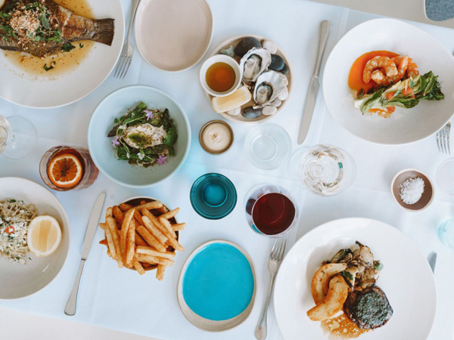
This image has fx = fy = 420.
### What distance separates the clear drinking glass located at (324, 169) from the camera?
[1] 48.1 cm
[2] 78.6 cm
2

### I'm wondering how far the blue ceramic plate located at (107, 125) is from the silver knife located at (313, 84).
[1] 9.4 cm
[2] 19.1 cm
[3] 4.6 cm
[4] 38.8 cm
4

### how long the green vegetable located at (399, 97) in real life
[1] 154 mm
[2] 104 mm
1

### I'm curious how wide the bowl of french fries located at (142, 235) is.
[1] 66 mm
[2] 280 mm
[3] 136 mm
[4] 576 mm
3

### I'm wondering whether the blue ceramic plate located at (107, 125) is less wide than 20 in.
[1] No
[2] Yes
2

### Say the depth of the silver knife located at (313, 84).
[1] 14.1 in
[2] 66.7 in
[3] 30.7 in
3

